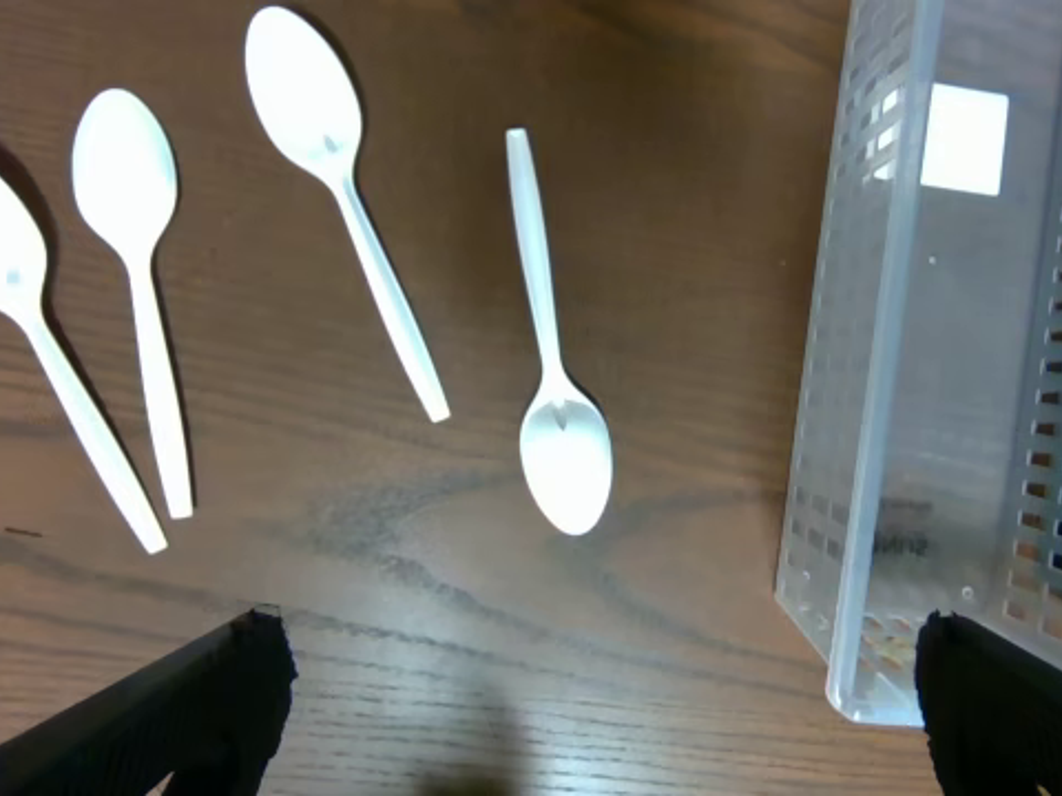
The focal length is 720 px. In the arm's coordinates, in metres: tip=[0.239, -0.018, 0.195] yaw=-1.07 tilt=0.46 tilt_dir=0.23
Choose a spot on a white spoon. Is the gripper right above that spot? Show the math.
White spoon: pixel (569, 461)
Spot straight below the gripper: (528, 474)
Error right in the image ≈ 0.017 m
Error up in the image ≈ 0.007 m
Image right, in the arm's axes = (cos(yaw), sin(yaw)) = (cos(-1.07), sin(-1.07)) = (0.480, -0.877)
Image up, in the arm's axes = (-sin(yaw), cos(yaw)) = (0.877, 0.480)
Move = error right · image right + error up · image up = 0.017 · (0.480, -0.877) + 0.007 · (0.877, 0.480) = (0.014, -0.012) m
New position = tip + move = (0.239, -0.018) + (0.014, -0.012) = (0.253, -0.030) m
Distance to move = √(0.014² + (-0.012)²) = 0.018 m
Lined up (within 0.02 m)? 0.018 < 0.02, so yes
